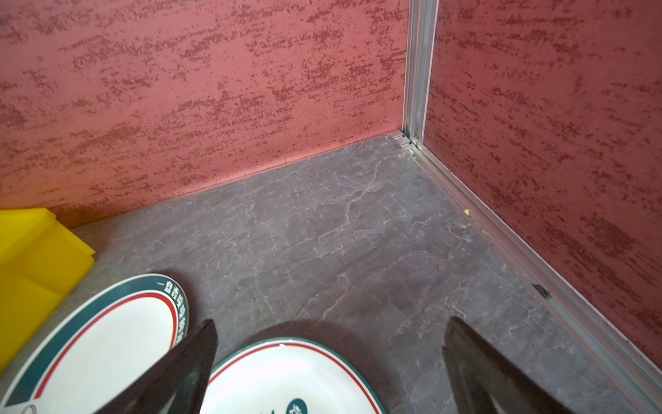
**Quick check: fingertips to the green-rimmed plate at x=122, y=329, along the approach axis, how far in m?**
roughly 0.12 meters

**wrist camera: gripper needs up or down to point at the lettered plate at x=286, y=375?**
down

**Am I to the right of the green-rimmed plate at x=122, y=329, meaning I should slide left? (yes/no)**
yes

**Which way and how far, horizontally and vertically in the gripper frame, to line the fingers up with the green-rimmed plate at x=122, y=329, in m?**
left 0.24 meters / down 0.16 meters

